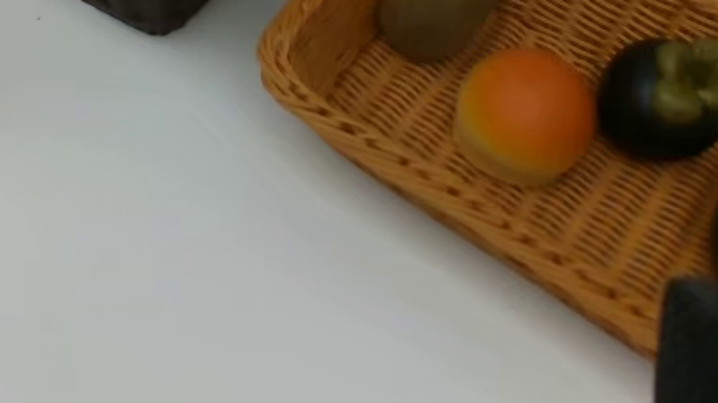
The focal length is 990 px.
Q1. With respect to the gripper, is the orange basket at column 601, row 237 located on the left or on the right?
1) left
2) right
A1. 2)

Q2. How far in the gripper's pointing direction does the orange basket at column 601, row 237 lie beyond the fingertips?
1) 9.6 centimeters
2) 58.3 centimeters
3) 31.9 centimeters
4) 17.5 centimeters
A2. 3)

